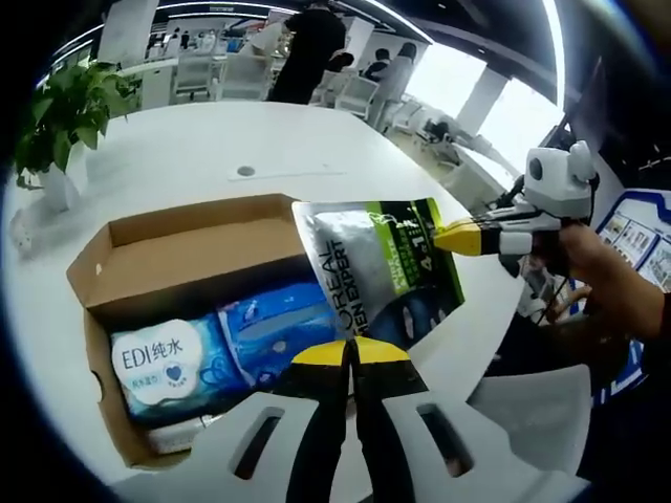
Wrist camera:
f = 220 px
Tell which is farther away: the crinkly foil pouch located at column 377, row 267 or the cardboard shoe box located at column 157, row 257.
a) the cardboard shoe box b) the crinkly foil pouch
a
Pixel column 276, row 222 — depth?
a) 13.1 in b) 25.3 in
a
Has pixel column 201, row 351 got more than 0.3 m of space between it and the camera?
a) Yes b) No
b
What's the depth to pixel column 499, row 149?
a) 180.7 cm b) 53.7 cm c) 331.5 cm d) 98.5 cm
c
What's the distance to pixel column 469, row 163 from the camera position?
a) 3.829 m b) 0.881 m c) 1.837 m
c
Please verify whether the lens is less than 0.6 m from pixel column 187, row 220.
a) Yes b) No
a
